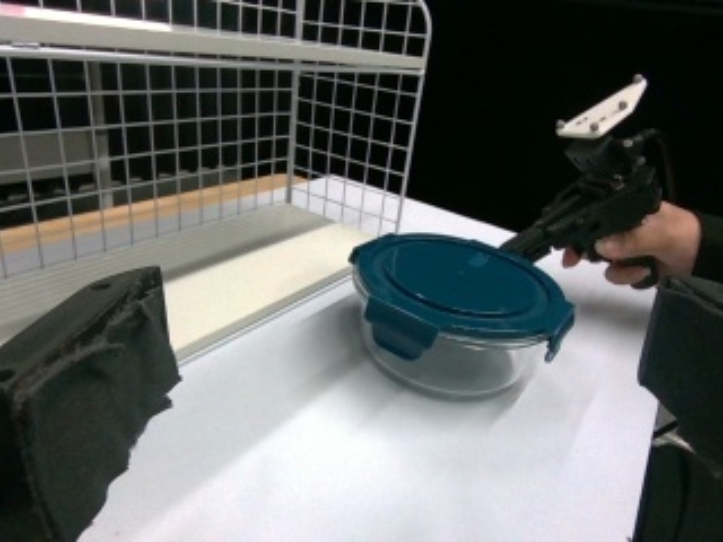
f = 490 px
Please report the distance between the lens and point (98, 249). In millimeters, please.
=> 424 millimeters
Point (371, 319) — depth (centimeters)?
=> 32.0 centimeters
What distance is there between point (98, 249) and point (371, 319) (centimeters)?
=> 26.2 centimeters
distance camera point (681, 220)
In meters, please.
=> 0.400 meters
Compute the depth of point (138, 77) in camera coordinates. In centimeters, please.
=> 48.6 centimeters
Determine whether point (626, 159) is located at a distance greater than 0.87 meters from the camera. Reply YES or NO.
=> NO
